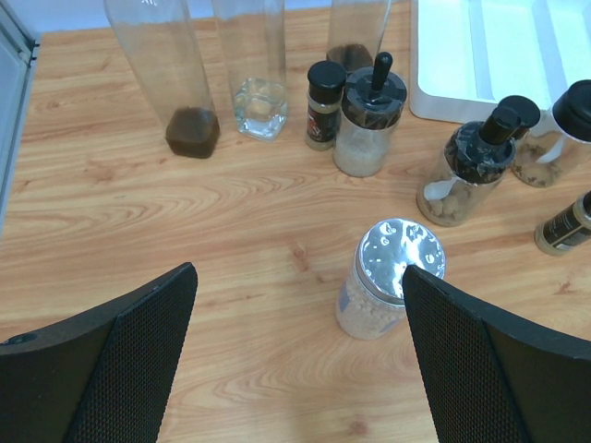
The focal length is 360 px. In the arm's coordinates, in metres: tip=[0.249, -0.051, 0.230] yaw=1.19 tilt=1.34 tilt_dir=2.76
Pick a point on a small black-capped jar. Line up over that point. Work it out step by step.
Small black-capped jar: pixel (327, 76)
Going straight down, the gripper lands at: (299, 352)
Gap right in the image: about 0.025 m
Gap up in the image: about 0.251 m
Image right, in the arm's axes = (cos(yaw), sin(yaw)) = (cos(1.19), sin(1.19)) = (0.372, 0.928)
Image up, in the arm's axes = (-sin(yaw), cos(yaw)) = (-0.928, 0.372)
Move = gap right * image right + gap up * image up = 0.025 * (0.372, 0.928) + 0.251 * (-0.928, 0.372) = (-0.224, 0.117) m
Target = tip + move = (0.249, -0.051) + (-0.224, 0.117) = (0.025, 0.066) m
Length of the move = sqrt((-0.224)^2 + 0.117^2) = 0.253 m
Already lined up (within 0.02 m)? 0.253 >= 0.02, so no
